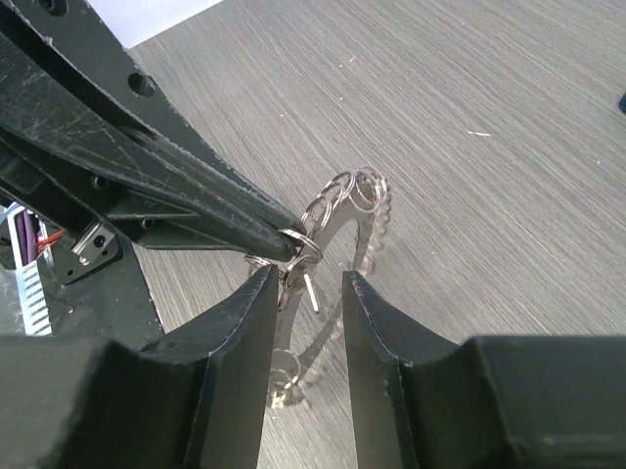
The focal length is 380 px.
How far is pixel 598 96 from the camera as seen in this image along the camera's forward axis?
39.4 cm

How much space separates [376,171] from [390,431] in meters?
0.352

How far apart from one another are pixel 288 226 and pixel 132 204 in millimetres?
68

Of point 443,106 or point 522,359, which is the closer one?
point 522,359

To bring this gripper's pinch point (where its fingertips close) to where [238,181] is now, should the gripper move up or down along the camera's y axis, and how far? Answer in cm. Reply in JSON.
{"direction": "up", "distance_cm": 3.8}

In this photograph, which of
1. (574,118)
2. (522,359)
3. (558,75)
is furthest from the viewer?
(558,75)

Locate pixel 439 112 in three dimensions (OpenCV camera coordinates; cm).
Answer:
(13.7, -13.3, 41.8)

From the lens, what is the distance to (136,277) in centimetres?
38.7

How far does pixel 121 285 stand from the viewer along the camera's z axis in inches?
15.16

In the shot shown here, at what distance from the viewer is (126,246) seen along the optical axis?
1.331 feet

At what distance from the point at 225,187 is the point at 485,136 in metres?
0.338

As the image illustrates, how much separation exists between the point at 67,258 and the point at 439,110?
43.0cm

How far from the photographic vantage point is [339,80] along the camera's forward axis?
46.3 centimetres

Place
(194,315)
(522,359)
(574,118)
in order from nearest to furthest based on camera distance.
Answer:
(522,359) < (194,315) < (574,118)

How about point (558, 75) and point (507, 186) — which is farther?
point (558, 75)

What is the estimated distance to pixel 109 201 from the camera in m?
0.158

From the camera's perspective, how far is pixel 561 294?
31.4cm

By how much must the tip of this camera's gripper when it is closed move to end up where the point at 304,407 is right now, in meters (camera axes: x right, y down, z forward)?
(-0.005, 0.122, 0.158)

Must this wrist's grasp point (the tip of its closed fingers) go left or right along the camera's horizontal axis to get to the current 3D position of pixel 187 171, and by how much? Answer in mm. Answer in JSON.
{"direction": "left", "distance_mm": 44}

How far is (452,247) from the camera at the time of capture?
13.67 inches

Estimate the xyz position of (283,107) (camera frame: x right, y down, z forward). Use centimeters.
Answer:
(-3.8, -15.1, 45.9)

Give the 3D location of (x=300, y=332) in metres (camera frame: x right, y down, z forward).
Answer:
(-0.012, 0.086, 0.335)

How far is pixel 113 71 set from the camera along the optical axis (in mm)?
130

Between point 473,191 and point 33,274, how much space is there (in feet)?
1.533

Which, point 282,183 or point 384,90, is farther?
point 384,90

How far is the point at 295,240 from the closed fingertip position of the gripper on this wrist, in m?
0.016

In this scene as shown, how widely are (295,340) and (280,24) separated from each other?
1.420 ft
